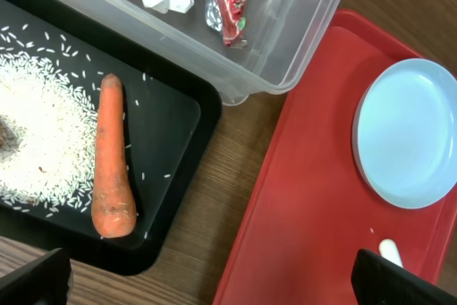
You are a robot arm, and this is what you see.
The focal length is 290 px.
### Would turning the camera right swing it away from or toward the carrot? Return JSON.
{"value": "away from"}

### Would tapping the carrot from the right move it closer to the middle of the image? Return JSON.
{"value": "no"}

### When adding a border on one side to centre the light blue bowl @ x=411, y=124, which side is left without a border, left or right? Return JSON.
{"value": "left"}

